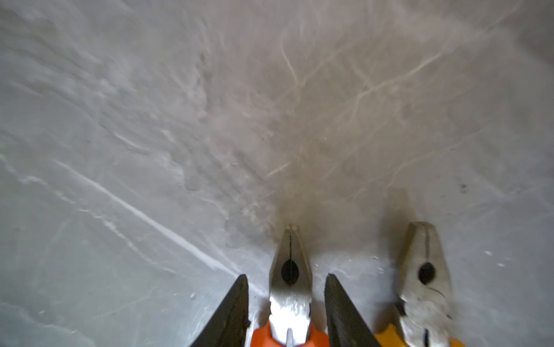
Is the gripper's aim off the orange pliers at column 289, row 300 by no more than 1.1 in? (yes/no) yes
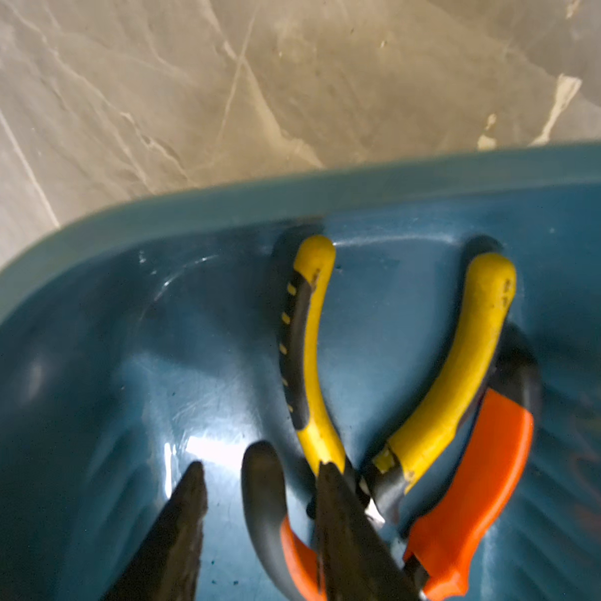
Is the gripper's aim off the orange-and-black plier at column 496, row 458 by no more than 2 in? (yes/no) no
